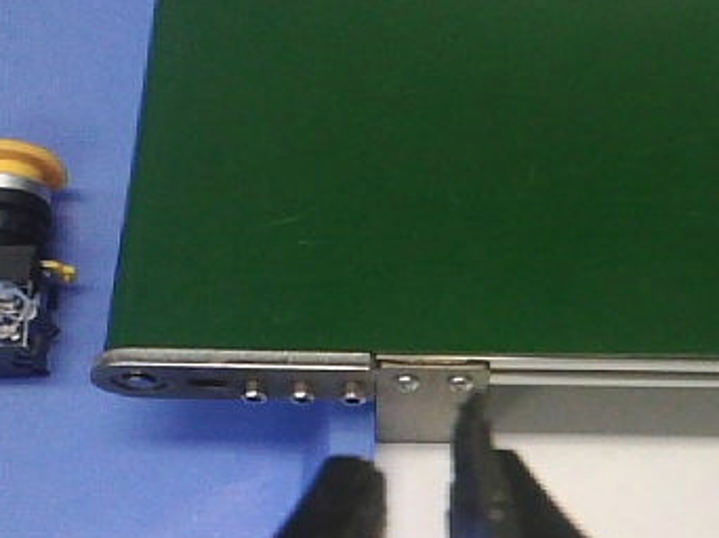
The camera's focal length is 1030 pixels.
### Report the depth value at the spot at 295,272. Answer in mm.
306 millimeters.

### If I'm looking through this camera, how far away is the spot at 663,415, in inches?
13.7 inches.

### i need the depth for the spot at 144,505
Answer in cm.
33.9 centimeters.

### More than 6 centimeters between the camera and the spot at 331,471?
Yep.

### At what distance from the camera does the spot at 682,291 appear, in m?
0.301 meters.

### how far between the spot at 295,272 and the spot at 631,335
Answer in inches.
3.9 inches.

